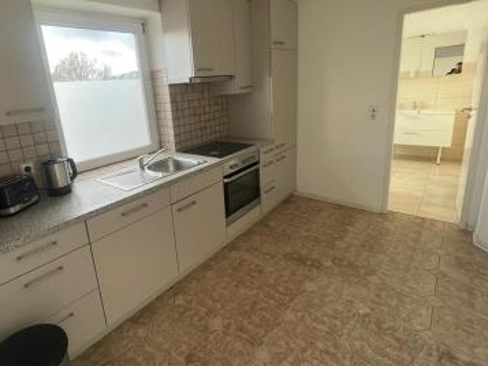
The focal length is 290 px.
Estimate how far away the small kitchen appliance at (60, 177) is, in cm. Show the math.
Opposite edges: (60, 157), (60, 196)
Physical size ~ 23.3 cm
Apparent size = 196 - 157 = 39 px
Distance = focal length * physical size / apparent size = 290 * 23.3 / 39 = 173.3 cm
